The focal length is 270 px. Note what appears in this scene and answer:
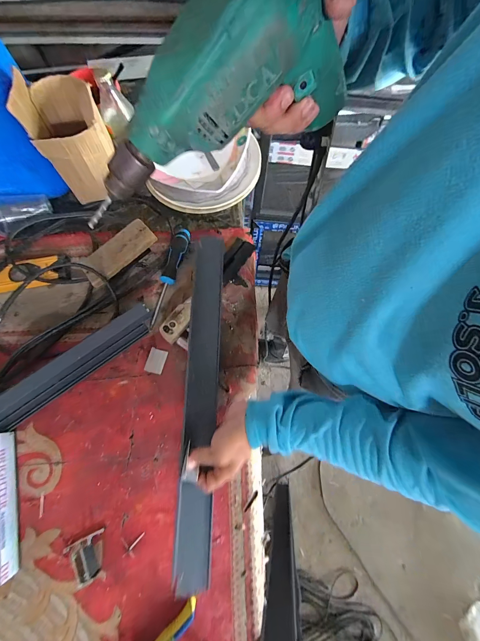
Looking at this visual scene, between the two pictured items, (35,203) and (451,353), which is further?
(35,203)

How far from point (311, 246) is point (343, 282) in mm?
75

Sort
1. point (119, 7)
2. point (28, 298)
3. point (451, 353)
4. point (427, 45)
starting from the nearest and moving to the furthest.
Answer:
point (451, 353) → point (427, 45) → point (28, 298) → point (119, 7)

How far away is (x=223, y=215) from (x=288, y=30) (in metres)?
0.418

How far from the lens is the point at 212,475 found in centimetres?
36.8

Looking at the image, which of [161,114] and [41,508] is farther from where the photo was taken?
[41,508]

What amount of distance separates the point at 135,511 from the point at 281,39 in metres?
0.559

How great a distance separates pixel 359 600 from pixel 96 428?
49.05 inches

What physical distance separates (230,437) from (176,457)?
134mm

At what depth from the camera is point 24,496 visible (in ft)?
1.376

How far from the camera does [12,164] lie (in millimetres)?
481

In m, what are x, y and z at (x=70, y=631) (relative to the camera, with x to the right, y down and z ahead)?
(-0.234, 0.428, 0.368)

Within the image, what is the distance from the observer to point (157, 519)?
0.409m

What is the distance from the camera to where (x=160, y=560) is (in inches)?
15.29

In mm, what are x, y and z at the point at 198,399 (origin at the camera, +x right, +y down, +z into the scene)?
(-65, 125, 424)

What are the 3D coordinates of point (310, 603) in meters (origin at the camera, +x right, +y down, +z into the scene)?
(0.262, 1.045, 0.991)

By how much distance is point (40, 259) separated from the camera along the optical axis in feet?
1.700

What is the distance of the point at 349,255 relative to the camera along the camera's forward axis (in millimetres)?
238

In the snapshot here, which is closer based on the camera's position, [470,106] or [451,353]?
[470,106]

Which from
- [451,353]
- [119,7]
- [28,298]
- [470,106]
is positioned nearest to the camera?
[470,106]

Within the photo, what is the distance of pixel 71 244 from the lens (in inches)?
21.58

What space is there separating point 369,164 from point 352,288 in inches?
3.83

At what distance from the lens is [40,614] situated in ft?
1.223
